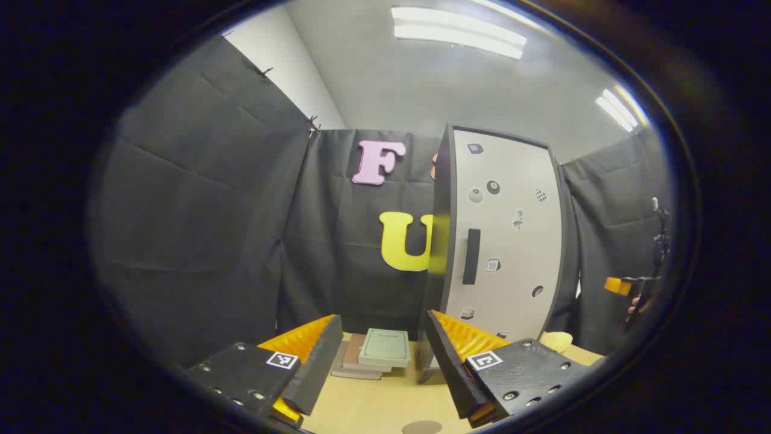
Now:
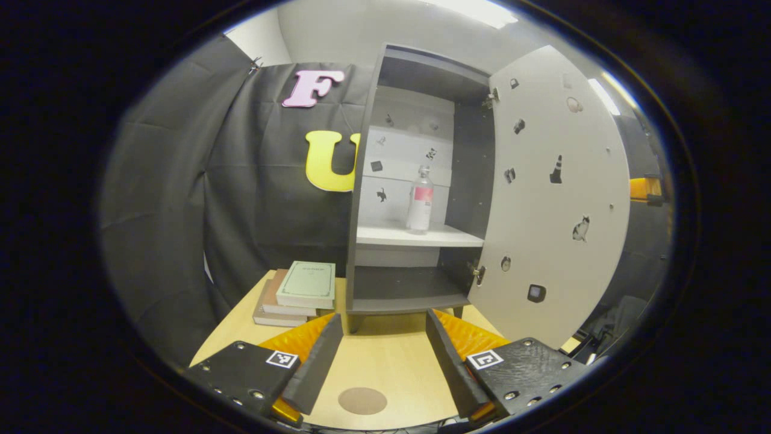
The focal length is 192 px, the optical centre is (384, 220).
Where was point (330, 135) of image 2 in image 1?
[402, 217]
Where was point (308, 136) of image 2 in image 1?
[382, 217]
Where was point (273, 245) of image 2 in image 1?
[349, 314]
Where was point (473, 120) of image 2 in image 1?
hidden
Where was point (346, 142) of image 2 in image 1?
[417, 224]
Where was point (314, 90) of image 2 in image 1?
[380, 166]
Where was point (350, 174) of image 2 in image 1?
[422, 255]
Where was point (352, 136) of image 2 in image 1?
[422, 218]
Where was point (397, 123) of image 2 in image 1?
hidden
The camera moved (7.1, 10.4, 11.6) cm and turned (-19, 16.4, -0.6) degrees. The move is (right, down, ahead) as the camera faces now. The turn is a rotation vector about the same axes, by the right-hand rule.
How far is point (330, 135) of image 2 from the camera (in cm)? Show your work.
In image 1: (402, 217)
Lens distortion: too large to triangulate
Depth by eye ≈ 78.1 cm
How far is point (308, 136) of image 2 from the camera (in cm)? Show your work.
In image 1: (382, 217)
Lens distortion: too large to triangulate
Depth by eye ≈ 75.5 cm
